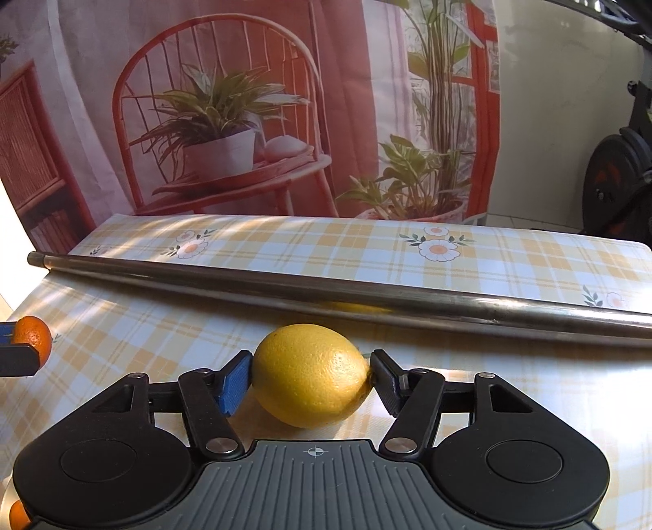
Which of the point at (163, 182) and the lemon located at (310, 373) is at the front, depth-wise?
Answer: The lemon located at (310, 373).
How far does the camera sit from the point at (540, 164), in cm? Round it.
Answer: 87 cm.
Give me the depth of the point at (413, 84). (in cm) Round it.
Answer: 52 cm.
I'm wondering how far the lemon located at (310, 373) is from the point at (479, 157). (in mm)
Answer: 788 mm.
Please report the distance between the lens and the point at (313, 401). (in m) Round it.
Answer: 0.11 m.
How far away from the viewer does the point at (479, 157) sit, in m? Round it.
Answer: 0.66 m.
